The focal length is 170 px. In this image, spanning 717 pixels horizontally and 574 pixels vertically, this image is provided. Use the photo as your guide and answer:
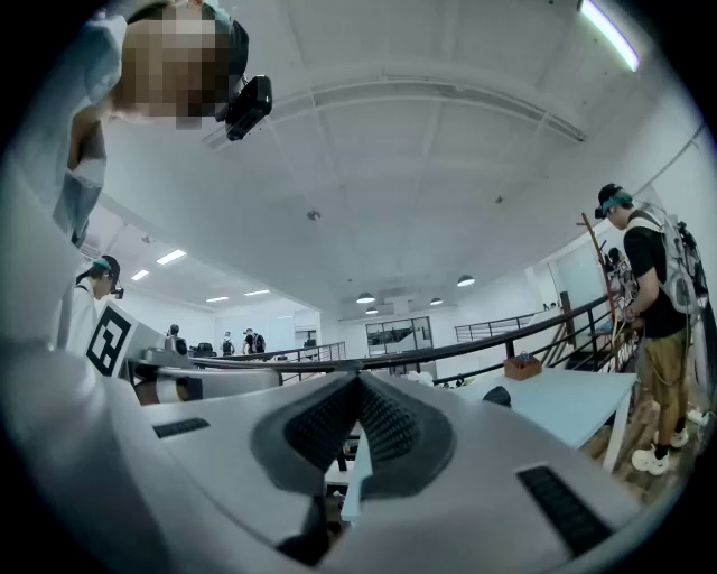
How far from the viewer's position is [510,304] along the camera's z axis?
426.9 cm

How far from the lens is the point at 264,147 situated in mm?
1730

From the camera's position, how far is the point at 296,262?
3.695 meters

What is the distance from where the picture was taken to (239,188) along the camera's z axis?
6.763ft

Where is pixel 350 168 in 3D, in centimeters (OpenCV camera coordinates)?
(-16.1, -189.4, 237.2)

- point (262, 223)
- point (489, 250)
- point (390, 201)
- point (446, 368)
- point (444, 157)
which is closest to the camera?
point (444, 157)

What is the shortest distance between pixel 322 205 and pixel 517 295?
5.843m

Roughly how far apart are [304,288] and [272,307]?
7.716 ft

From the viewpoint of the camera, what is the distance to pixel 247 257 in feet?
7.930

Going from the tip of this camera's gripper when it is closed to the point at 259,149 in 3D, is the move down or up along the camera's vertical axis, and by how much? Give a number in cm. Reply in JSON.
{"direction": "up", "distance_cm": 194.8}

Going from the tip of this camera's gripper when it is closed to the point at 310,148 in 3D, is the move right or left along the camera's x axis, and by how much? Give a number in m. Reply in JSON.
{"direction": "left", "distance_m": 0.684}

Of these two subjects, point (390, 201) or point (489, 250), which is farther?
point (489, 250)

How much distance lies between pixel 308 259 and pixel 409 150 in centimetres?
321.2

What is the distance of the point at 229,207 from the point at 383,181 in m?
2.536

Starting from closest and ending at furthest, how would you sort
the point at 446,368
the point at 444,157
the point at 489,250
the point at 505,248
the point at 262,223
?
1. the point at 444,157
2. the point at 262,223
3. the point at 505,248
4. the point at 489,250
5. the point at 446,368

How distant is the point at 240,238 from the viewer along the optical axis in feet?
7.393

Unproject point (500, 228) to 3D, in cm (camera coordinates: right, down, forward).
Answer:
(396.4, -167.1, 382.7)

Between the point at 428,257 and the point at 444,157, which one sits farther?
the point at 428,257

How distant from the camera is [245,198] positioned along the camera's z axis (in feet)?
7.316

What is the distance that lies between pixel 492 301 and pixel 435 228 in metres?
3.575

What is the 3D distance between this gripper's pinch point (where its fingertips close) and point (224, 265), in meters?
2.768

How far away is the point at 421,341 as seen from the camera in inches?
283.36

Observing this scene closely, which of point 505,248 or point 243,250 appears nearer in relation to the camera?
point 243,250

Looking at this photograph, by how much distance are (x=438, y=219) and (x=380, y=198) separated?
1637 millimetres

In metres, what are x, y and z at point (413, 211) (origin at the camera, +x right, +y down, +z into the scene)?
(1.186, -1.673, 3.444)

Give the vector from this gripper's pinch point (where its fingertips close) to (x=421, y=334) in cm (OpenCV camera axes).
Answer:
(281.4, 211.4, 717.3)

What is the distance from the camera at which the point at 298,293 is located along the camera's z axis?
3.886 meters
